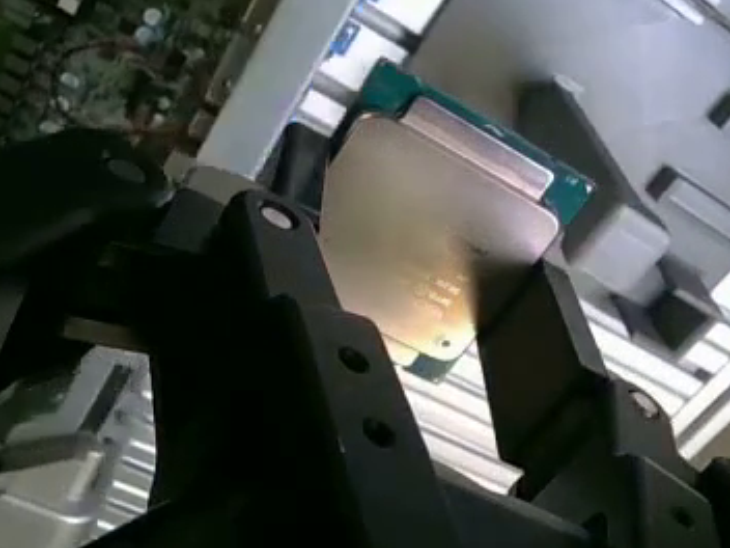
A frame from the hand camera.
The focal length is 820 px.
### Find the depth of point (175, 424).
3.9 inches

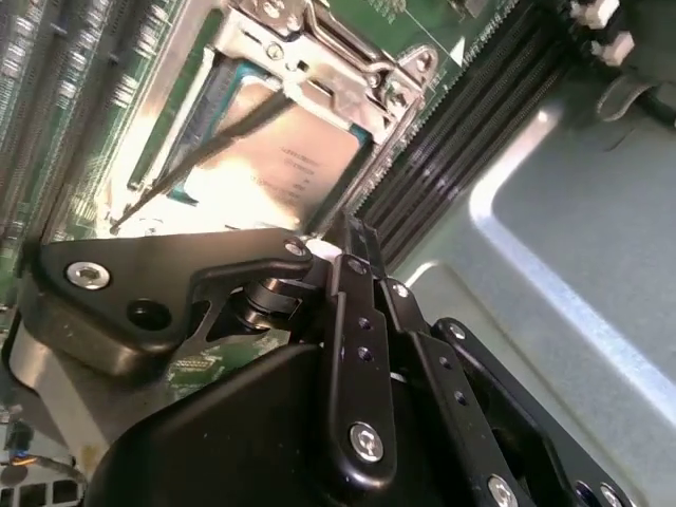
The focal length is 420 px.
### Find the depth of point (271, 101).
4.3 inches

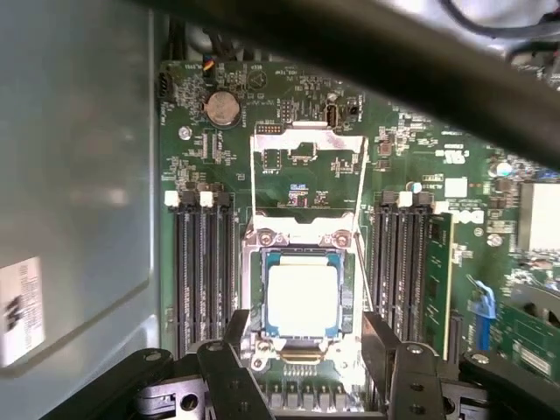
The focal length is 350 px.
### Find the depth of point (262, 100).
8.4 inches

